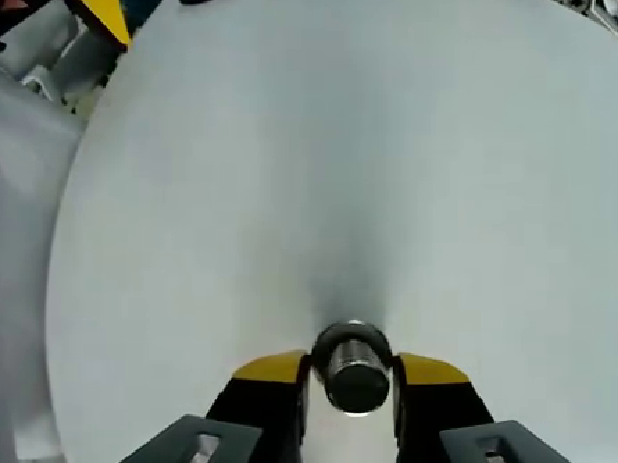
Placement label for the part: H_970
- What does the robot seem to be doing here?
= Gripping a small metal cylindrical part
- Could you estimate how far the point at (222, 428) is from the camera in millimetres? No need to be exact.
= 57
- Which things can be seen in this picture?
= Gripper fingers, metal cylindrical part, pale round-edged surface
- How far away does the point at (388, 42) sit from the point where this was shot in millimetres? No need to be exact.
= 192
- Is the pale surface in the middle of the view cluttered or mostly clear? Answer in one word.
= Clear
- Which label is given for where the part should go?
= The part should go to the place labelled H_970.
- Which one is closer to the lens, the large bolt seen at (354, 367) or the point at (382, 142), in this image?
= large bolt seen at (354, 367)
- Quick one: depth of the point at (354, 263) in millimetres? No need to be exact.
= 150
